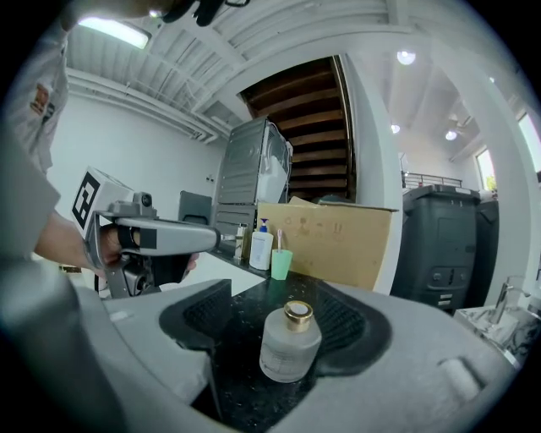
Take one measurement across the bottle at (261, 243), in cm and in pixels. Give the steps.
Physical size ≈ 8.8 cm
Opposite edges: (251, 242), (272, 245)
Apparent size = √((272 − 251)² + (245 − 242)²) = 21 px
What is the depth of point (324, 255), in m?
0.424
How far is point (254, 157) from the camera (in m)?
1.029
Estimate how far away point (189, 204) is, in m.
2.074
